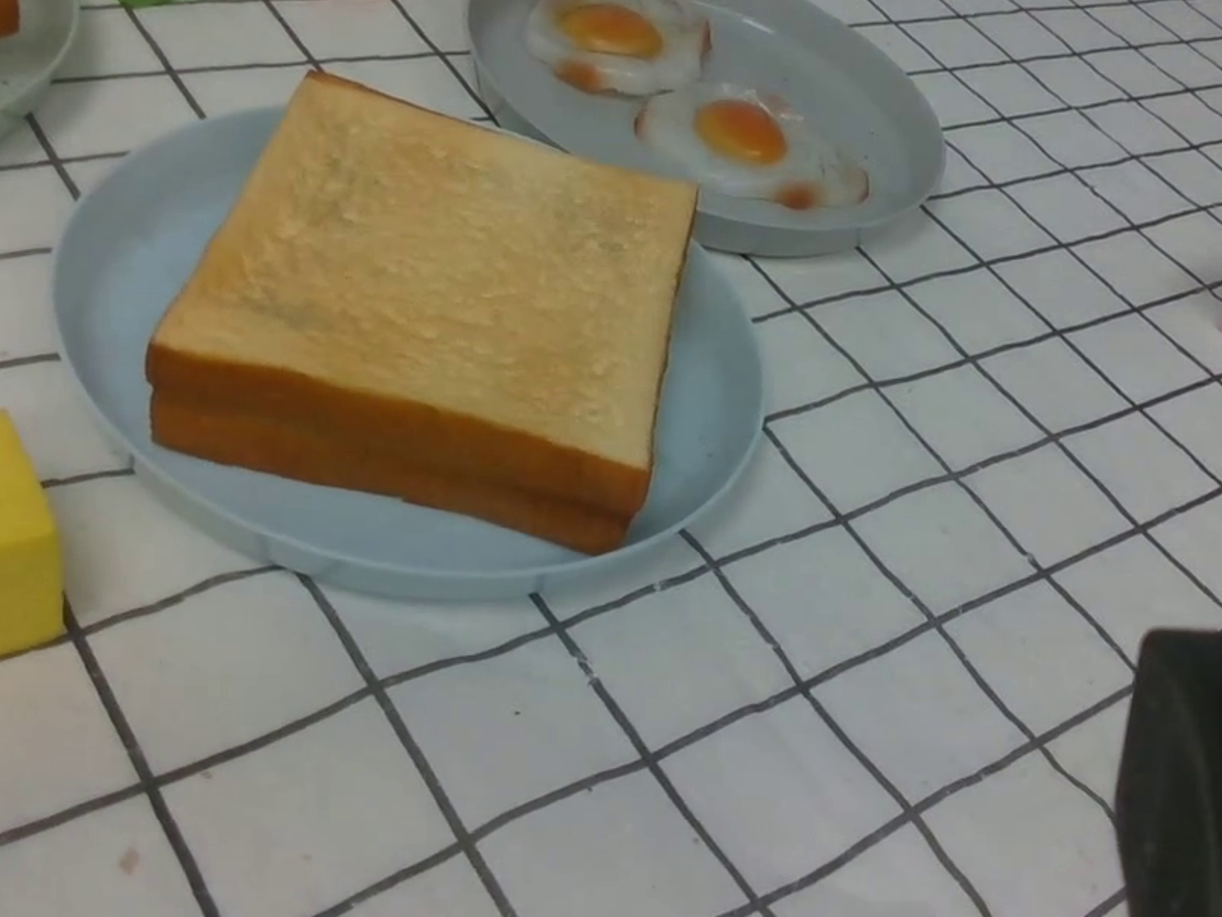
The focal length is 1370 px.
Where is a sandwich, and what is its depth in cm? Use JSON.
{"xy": [414, 310], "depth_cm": 34.9}
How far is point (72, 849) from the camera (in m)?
0.27
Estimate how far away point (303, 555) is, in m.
0.32
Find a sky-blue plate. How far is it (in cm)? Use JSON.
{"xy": [110, 277], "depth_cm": 37.1}
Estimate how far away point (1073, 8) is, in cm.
83.2
